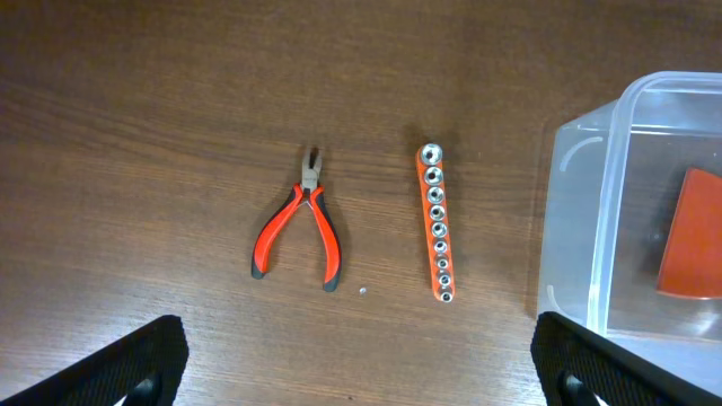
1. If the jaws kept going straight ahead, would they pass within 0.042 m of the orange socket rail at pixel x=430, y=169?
Nope.
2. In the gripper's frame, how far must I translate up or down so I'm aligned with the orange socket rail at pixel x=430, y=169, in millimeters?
24 mm down.
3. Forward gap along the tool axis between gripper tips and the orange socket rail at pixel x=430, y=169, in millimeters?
182 mm.
